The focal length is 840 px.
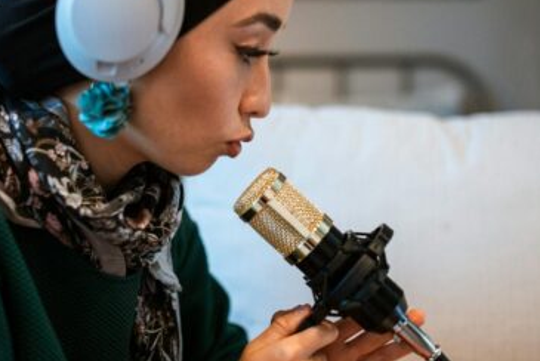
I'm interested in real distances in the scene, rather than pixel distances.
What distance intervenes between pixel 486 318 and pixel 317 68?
2136 millimetres

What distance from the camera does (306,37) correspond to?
316cm

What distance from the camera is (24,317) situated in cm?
69

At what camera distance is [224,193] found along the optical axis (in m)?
1.23

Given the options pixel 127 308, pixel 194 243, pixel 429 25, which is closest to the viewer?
pixel 127 308

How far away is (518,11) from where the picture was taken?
10.6 feet

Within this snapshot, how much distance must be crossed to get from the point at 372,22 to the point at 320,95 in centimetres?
34

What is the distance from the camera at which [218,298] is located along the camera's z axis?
1037mm

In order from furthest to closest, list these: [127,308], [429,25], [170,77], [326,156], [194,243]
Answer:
[429,25], [326,156], [194,243], [127,308], [170,77]

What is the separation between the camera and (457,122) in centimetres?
134

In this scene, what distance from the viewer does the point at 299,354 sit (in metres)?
0.70

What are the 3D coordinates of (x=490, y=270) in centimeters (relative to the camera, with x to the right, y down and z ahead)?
(28, 12, 113)

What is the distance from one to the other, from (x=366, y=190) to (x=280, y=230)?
477 millimetres

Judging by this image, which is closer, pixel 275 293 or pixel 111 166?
pixel 111 166

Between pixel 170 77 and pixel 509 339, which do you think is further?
pixel 509 339

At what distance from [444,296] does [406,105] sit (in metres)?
2.00

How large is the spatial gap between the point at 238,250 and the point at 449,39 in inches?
87.9

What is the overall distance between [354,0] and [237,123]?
99.7 inches

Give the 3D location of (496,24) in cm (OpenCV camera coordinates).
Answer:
(85, -59, 321)

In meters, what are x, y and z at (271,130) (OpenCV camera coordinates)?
(0.00, -0.08, 1.29)

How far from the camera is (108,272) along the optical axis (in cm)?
79

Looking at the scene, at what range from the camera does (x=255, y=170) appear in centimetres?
124
